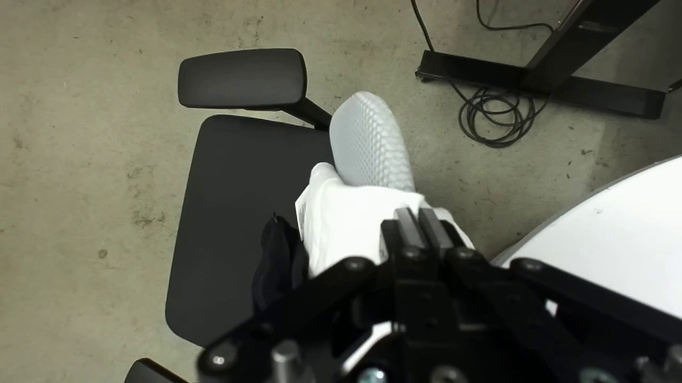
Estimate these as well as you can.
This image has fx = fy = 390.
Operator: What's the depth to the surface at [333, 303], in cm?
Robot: 10.2 centimetres
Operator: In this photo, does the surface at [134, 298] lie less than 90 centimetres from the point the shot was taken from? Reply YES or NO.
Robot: NO
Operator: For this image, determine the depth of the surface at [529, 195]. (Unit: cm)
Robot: 113.9 centimetres
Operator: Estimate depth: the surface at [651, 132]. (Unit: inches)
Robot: 42.4 inches
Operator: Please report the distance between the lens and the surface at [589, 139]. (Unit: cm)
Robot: 111.3 centimetres
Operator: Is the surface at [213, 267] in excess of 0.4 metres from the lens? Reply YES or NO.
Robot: YES
